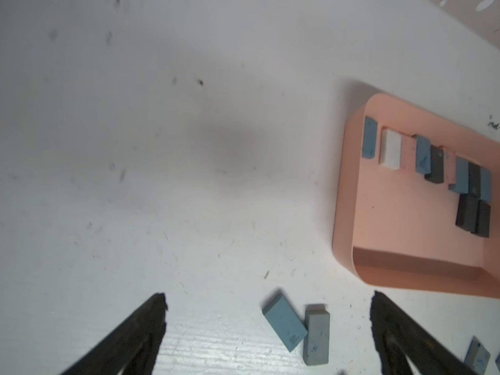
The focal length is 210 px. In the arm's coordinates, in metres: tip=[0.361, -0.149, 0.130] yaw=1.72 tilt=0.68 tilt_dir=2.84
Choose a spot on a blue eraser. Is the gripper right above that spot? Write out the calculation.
Blue eraser: at (371, 125)
Spot straight below the gripper: (227, 256)
Offset right in the image ≈ 0.167 m
Offset up in the image ≈ 0.136 m
Image right, in the arm's axes = (cos(yaw), sin(yaw)) = (cos(1.72), sin(1.72)) = (-0.149, 0.989)
Image up, in the arm's axes = (-sin(yaw), cos(yaw)) = (-0.989, -0.149)
Move = offset right * image right + offset up * image up = 0.167 * (-0.149, 0.989) + 0.136 * (-0.989, -0.149) = (-0.159, 0.145) m
Goal = tip + move = (0.361, -0.149) + (-0.159, 0.145) = (0.202, -0.004) m
Length of the move = sqrt((-0.159)^2 + 0.145^2) = 0.215 m
Lined up (within 0.02 m)? 0.215 >= 0.02, so no
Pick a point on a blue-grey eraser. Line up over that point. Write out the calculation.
Blue-grey eraser: at (283, 319)
Spot straight below the gripper: (227, 256)
Offset right in the image ≈ 0.053 m
Offset up in the image ≈ -0.058 m
Image right, in the arm's axes = (cos(yaw), sin(yaw)) = (cos(1.72), sin(1.72)) = (-0.149, 0.989)
Image up, in the arm's axes = (-sin(yaw), cos(yaw)) = (-0.989, -0.149)
Move = offset right * image right + offset up * image up = 0.053 * (-0.149, 0.989) + (-0.058) * (-0.989, -0.149) = (0.049, 0.061) m
Goal = tip + move = (0.361, -0.149) + (0.049, 0.061) = (0.410, -0.088) m
Length of the move = sqrt(0.049^2 + 0.061^2) = 0.078 m
Already lined up (within 0.02 m)? 0.078 >= 0.02, so no
